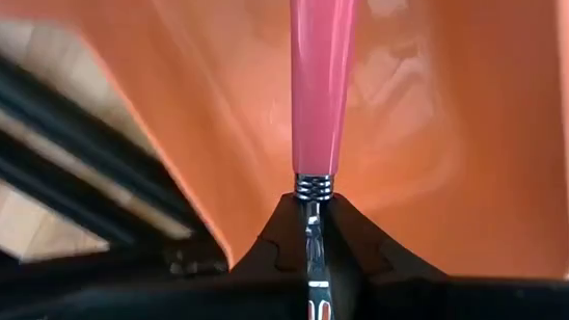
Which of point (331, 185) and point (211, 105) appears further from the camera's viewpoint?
point (211, 105)

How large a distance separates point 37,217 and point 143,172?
139 mm

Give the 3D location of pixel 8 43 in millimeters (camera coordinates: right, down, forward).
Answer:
(-161, -68, 192)

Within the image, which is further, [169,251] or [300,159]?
[169,251]

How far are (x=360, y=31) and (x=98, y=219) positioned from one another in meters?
0.21

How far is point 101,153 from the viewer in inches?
7.98

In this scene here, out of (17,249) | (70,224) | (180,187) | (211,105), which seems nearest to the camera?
(211,105)

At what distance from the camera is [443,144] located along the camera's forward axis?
0.602 ft

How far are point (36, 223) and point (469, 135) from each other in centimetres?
32.7

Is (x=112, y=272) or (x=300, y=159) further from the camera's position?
(x=112, y=272)

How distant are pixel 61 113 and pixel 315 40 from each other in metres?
0.18

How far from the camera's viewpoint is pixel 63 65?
0.637 ft

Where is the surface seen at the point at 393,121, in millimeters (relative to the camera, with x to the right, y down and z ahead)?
(58, -21, 181)

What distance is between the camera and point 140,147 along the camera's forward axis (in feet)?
0.70

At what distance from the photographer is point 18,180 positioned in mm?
230

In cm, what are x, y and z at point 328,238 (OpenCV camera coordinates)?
(1.1, 2.0, 8.5)

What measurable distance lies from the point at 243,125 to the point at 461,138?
0.12 m

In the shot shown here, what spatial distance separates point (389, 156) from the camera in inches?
7.56

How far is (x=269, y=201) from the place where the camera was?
0.21m

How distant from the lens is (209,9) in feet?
0.54

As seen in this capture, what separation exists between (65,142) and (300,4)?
18.8cm

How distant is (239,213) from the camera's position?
0.600 ft

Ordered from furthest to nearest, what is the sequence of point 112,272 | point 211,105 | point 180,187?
point 180,187, point 211,105, point 112,272
